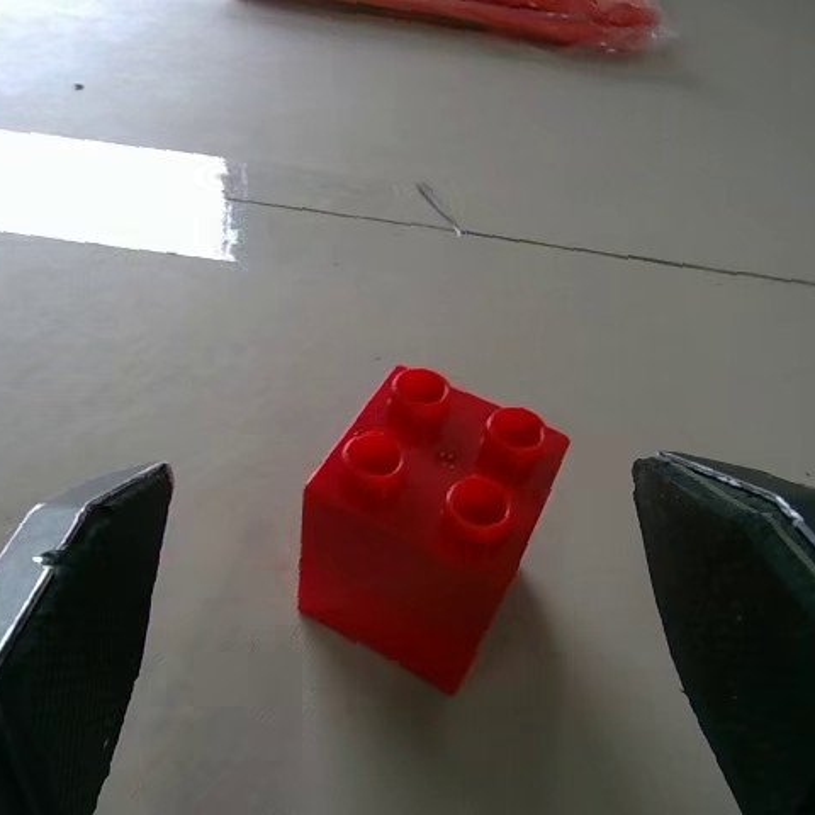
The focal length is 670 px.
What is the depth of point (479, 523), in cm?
10.1
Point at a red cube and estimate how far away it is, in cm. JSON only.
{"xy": [433, 500], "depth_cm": 10.4}
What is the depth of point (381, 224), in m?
0.206
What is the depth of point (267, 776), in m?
0.105
